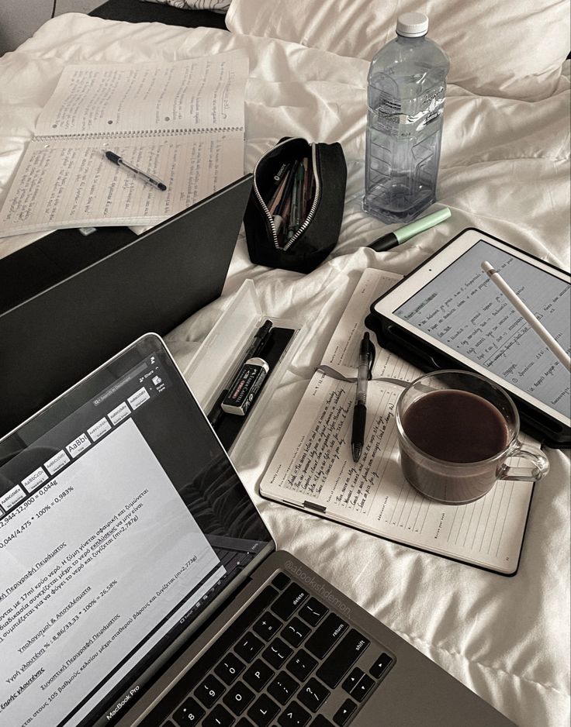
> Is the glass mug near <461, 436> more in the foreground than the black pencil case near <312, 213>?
yes
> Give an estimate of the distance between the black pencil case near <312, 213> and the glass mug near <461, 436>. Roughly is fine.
0.34 m
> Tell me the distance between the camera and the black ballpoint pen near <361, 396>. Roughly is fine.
0.97 m
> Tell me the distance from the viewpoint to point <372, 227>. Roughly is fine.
1.17 m
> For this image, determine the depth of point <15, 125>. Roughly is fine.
1.31 m
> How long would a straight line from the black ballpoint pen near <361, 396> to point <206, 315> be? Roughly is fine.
0.18 m
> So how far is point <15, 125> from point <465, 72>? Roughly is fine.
0.57 m
